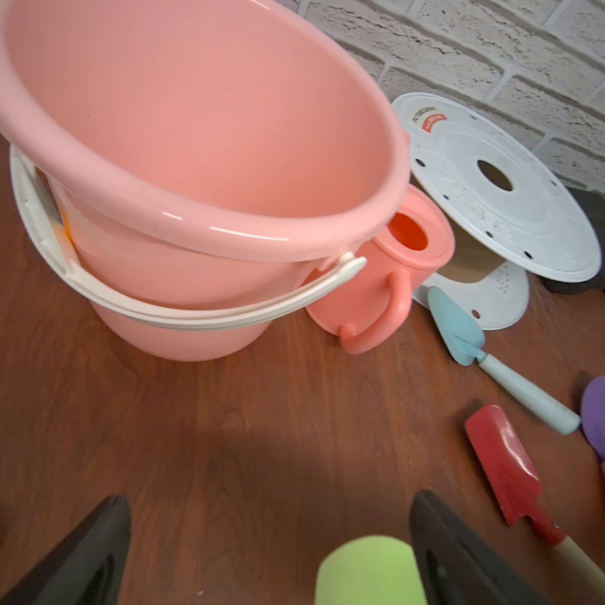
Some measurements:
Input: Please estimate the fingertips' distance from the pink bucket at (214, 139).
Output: 10.7 inches
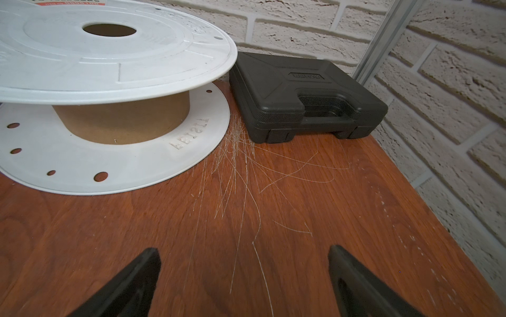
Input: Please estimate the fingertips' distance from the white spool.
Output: 7.5 inches
